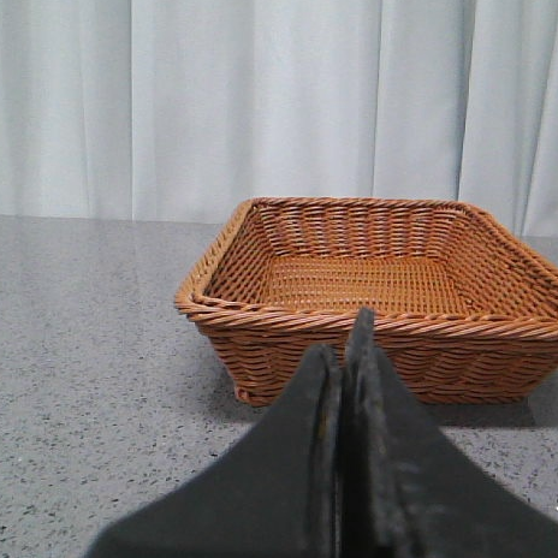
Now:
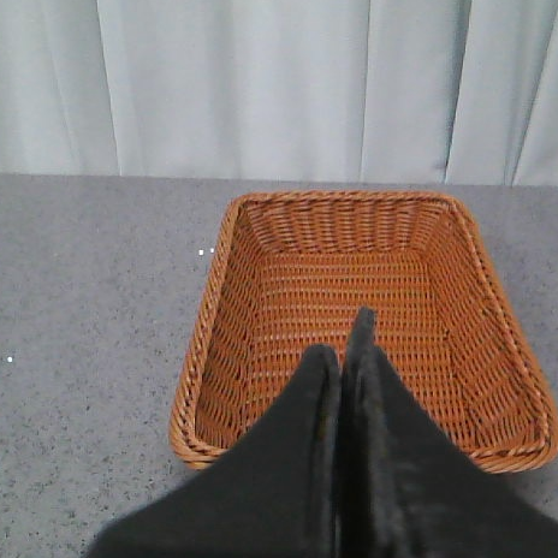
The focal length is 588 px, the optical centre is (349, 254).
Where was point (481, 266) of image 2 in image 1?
[501, 235]
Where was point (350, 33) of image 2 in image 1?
[362, 79]
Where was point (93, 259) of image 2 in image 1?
[98, 263]
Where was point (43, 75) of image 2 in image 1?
[73, 117]
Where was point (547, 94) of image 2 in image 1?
[549, 142]
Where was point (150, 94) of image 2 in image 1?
[172, 136]
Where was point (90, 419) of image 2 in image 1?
[78, 357]
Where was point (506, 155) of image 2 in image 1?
[514, 203]
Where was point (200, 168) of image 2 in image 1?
[212, 214]
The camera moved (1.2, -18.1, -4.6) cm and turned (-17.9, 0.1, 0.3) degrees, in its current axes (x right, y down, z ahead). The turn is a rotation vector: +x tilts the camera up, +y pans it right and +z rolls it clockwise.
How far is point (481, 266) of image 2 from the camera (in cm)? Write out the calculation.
Match in image 1: (501, 235)
Lens distortion: small
With the camera's turn undone = (501, 235) rotated by (17.9, -0.1, -0.3) degrees = (509, 42)
Parallax in y = 42 - 266 = -224 px
Pixels from centre = 42 - 254 = -212 px
Depth = (focal length * move down - pixels from centre * move ahead) / parallax = (588 * (-18.1) - (-212) * (-4.6)) / (-224) = (-10642.8 - 975.2) / (-224) = -11618 / (-224) = 51.9 cm
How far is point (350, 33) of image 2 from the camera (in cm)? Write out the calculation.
Match in image 1: (362, 79)
Lens distortion: small
With the camera's turn undone = (362, 79) rotated by (17.9, -0.1, -0.3) degrees = (361, -150)
Parallax in y = -150 - 33 = -183 px
Pixels from centre = -150 - 254 = -404 px
Depth = (focal length * move down - pixels from centre * move ahead) / parallax = (588 * (-18.1) - (-404) * (-4.6)) / (-183) = (-10642.8 - 1858.4) / (-183) = -12501.2 / (-183) = 68.3 cm
